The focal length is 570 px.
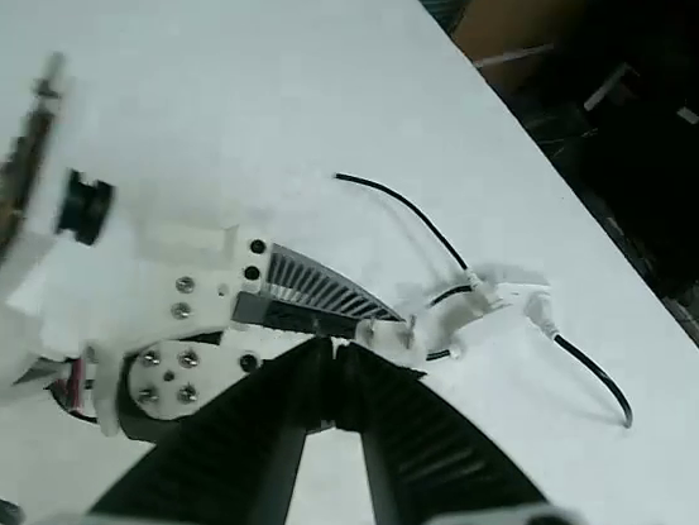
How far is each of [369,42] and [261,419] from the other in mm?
481

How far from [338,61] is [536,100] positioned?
1.49 meters

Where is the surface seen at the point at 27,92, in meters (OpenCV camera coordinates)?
(-0.212, -0.111, 0.390)

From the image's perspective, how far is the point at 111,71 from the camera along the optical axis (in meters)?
0.42

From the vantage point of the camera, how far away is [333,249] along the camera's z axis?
403 millimetres

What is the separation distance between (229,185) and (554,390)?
0.27m

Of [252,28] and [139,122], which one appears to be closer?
[139,122]

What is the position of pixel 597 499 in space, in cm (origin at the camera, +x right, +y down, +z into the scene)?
(16.5, 15.8, 37.0)

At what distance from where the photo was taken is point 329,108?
46.7cm

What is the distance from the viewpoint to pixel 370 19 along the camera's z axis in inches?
21.18

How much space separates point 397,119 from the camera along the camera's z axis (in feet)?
1.59

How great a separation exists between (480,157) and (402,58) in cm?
11.9

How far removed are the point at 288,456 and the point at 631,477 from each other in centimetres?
37.2

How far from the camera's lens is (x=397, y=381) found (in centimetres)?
10.9

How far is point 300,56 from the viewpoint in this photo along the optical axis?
48.5 centimetres

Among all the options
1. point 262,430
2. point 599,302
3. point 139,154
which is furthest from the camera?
point 599,302

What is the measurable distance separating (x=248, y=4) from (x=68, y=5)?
0.14 metres

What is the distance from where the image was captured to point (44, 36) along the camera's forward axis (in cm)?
41.6

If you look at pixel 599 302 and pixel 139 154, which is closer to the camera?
pixel 139 154

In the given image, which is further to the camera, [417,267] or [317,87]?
[317,87]

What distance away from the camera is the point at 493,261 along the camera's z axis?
1.451 ft

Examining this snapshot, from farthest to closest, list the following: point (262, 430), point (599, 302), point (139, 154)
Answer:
point (599, 302) > point (139, 154) > point (262, 430)

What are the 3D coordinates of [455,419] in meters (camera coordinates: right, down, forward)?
(0.018, 0.027, 0.097)
